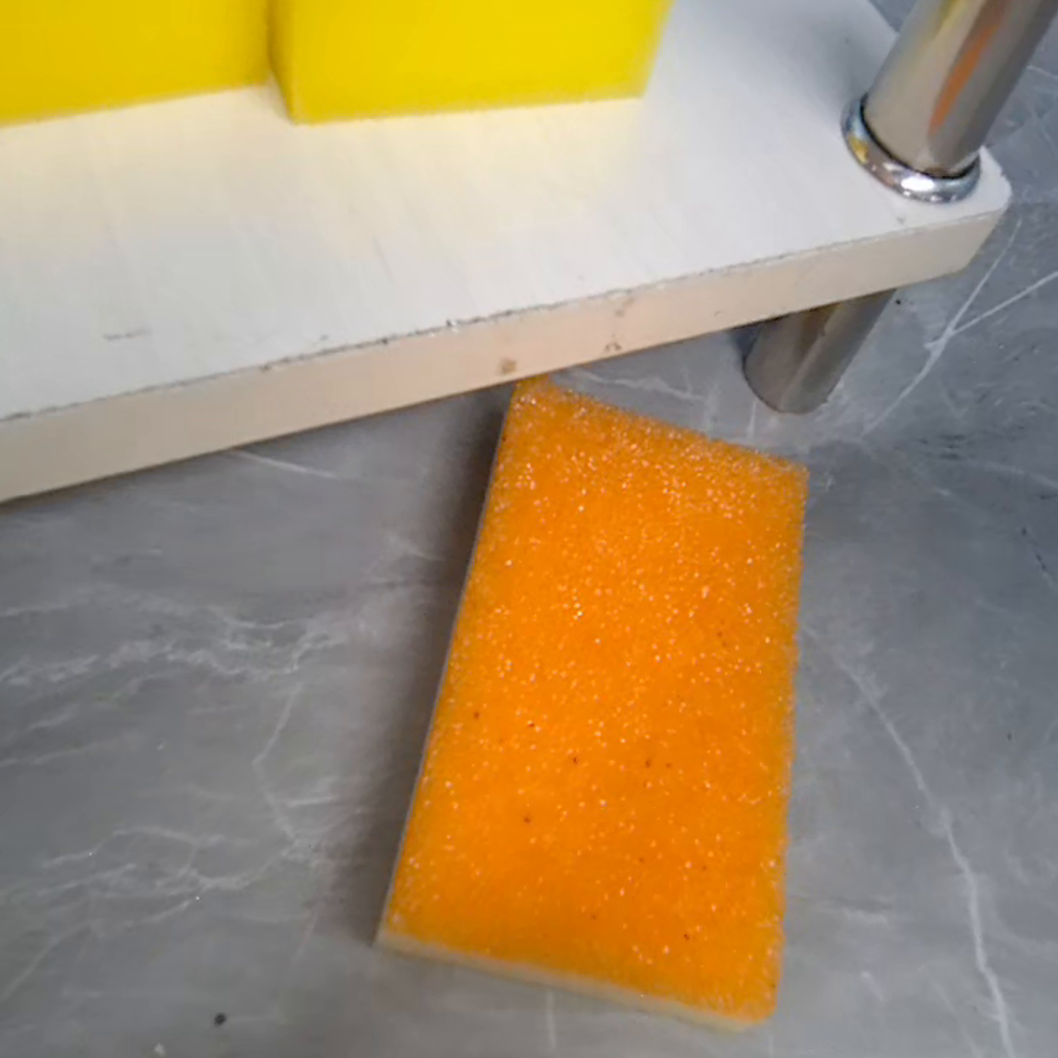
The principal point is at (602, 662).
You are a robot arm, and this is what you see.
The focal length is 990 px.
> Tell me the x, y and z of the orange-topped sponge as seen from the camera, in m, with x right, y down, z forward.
(0.004, 0.032, 0.175)
